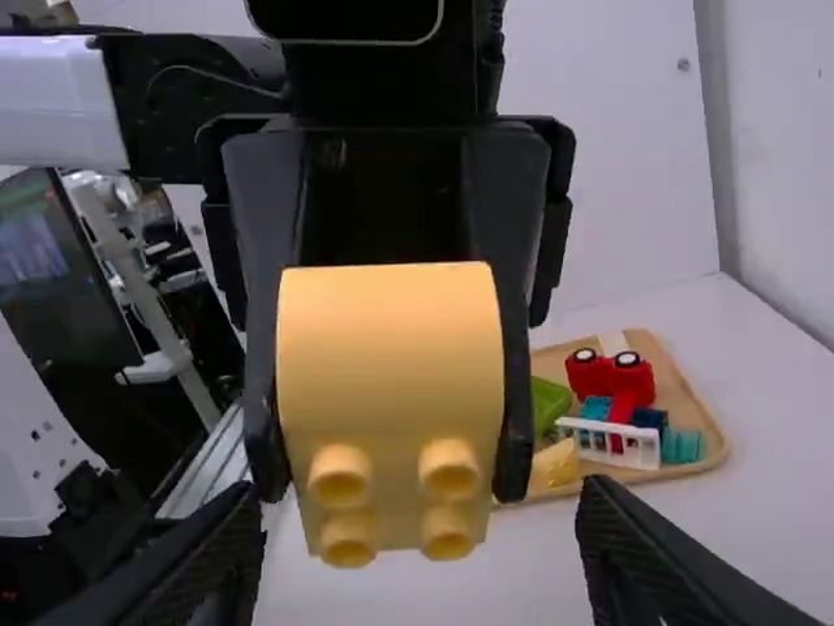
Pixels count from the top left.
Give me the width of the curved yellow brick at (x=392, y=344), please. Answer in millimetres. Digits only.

32

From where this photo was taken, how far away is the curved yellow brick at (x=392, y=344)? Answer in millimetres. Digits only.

72

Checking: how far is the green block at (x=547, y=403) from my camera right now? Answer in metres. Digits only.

0.558

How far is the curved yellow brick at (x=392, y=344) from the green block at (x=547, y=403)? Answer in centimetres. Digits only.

51.5

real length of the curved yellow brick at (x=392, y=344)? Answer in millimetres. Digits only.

47

